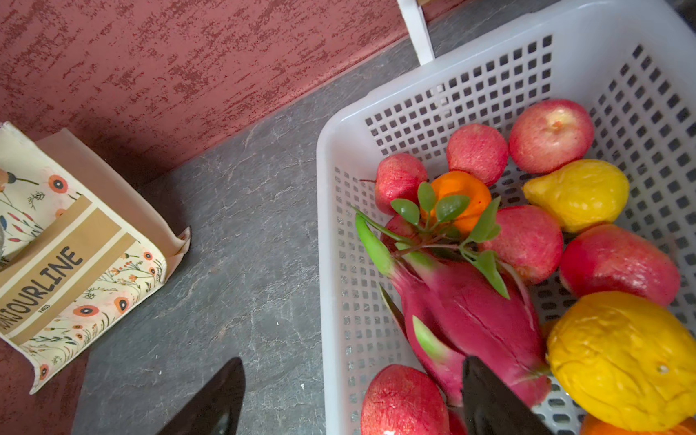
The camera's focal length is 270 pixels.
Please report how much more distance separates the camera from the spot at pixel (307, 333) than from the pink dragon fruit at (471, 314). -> by 0.163 m
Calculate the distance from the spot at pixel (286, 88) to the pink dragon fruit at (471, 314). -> My estimate is 0.475 m.
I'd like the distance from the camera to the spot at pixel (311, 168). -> It's roughly 0.425 m from the lens.
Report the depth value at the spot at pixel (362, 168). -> 0.299 m from the camera.
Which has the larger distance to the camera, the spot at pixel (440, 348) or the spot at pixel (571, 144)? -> The spot at pixel (571, 144) is more distant.
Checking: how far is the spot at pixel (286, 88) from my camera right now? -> The camera is 0.507 m from the spot at pixel (286, 88).
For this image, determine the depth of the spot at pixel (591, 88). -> About 0.226 m from the camera.
